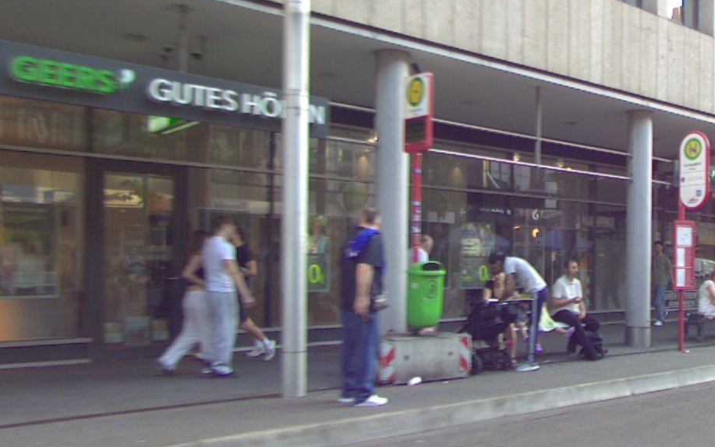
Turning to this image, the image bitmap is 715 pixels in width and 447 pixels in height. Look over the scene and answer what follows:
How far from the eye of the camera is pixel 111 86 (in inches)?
303

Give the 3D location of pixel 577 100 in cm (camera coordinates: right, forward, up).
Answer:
(355, 1211, 193)

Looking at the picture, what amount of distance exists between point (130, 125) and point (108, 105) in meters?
5.53

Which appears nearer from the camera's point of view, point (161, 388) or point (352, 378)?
point (352, 378)

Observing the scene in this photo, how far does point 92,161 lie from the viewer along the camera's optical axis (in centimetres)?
1078

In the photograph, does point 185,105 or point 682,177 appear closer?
point 185,105

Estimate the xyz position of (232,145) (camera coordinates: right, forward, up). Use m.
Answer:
(-2.04, 13.68, 1.26)

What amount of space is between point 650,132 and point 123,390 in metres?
11.1

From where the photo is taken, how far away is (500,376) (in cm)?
866

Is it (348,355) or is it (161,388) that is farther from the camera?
(161,388)

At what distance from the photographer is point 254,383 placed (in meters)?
8.63

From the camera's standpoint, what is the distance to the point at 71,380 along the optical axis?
884cm

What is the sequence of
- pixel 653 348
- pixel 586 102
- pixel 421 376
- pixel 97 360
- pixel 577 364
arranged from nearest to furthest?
1. pixel 421 376
2. pixel 577 364
3. pixel 97 360
4. pixel 653 348
5. pixel 586 102

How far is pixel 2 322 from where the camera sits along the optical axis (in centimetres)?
1125

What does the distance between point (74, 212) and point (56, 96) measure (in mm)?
3384

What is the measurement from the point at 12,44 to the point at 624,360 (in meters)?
7.70

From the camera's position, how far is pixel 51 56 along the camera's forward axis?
753 cm

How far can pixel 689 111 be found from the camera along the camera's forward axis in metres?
12.5

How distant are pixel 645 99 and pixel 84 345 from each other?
8.89m

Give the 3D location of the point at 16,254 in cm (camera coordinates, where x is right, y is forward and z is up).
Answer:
(-419, 1051, -39)

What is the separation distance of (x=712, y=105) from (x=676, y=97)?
1085 mm

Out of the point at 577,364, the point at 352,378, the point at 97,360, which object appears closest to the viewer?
the point at 352,378

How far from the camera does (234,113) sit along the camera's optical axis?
845 centimetres
